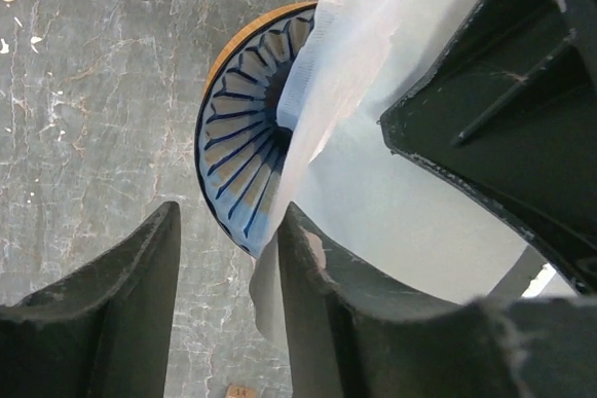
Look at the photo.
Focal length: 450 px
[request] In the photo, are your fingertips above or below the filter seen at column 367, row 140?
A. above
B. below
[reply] B
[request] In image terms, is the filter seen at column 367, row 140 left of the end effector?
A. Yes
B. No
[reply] B
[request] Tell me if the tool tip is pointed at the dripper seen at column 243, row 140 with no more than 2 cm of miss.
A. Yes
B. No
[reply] A
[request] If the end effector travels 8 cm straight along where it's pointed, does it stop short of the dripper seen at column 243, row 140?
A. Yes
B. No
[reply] B
